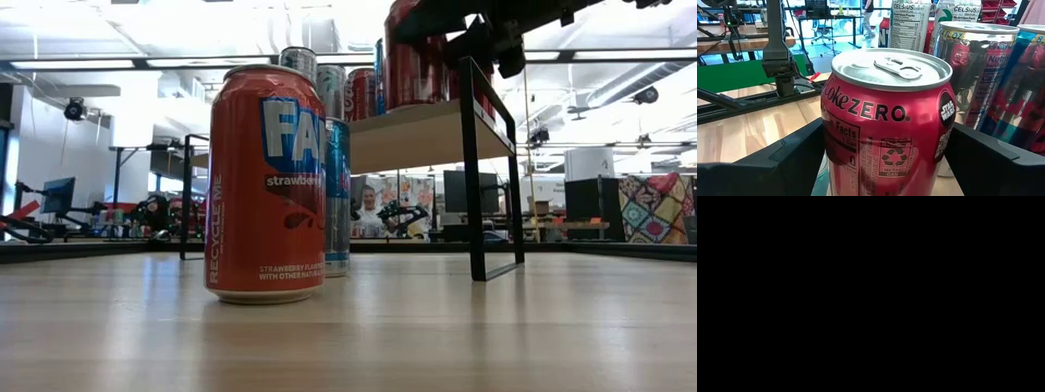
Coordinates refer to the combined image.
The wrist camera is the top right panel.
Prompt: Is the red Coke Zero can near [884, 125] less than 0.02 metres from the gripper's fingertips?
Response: No.

